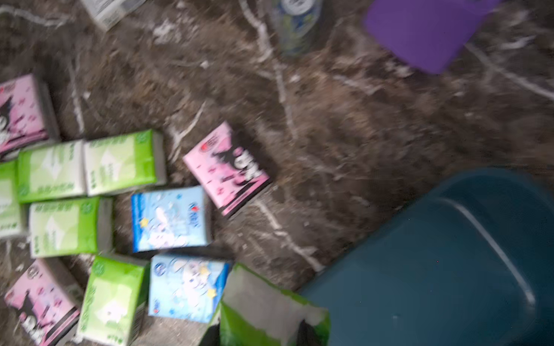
Input: What is the distance between the camera and the point at (322, 328)? Roughly is fine.
Output: 85 millimetres
Input: Give the depth of the point at (431, 273) relative to the camera. Roughly is fine.
Output: 240 millimetres
Input: From where this photo was taken, how far away is the point at (228, 191)? Roughly is fine.
Output: 230 millimetres
Input: What's the depth to the point at (153, 52)? Roughly is fine.
Output: 280 millimetres
Input: For this image, determine the depth of the point at (530, 64). Roughly is fine.
Output: 272 millimetres
